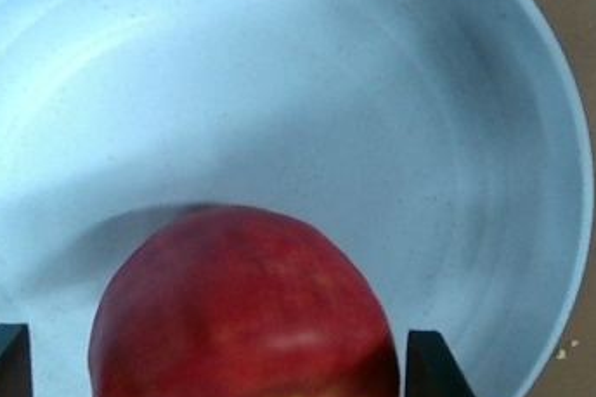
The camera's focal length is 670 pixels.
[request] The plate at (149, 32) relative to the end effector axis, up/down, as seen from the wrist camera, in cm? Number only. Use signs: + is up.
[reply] 8.3
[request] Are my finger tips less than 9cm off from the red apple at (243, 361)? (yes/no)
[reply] Yes
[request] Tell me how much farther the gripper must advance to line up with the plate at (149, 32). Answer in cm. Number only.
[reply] 1.2
